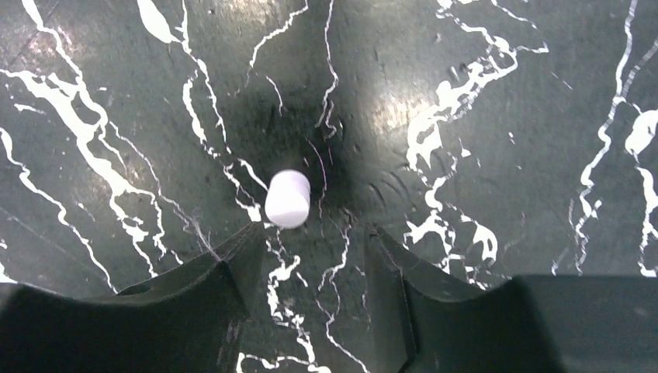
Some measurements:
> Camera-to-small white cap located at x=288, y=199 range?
15.0 cm
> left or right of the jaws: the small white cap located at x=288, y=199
left
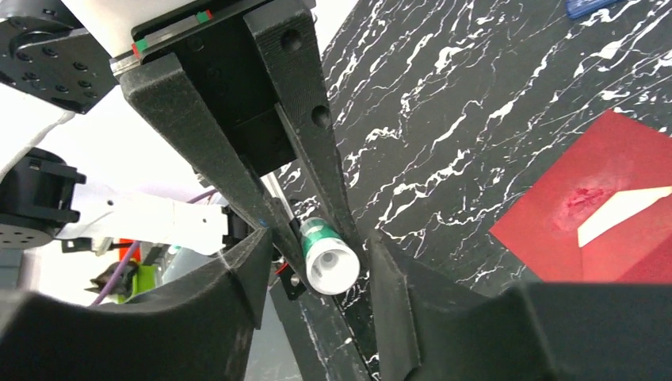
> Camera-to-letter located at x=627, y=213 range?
30.4 cm
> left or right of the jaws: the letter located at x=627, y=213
right
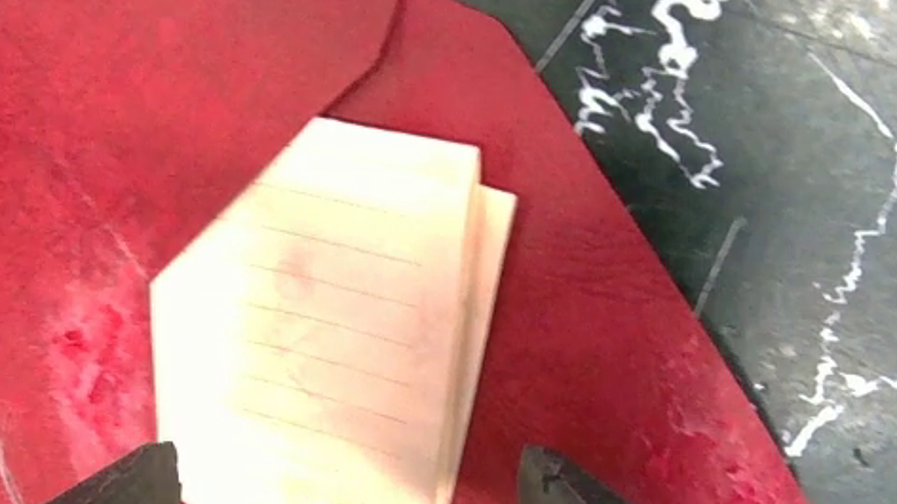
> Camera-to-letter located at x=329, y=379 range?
16.5 cm
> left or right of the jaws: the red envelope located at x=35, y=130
left
